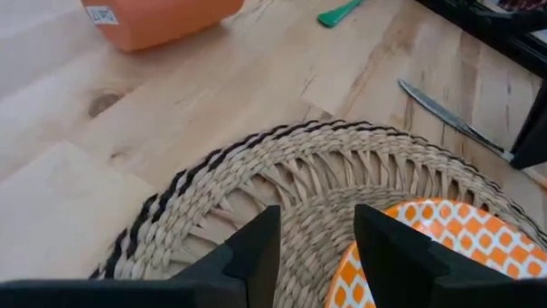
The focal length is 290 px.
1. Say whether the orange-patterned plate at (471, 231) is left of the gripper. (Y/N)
N.
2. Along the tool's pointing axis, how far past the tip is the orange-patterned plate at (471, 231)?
9.0 centimeters.
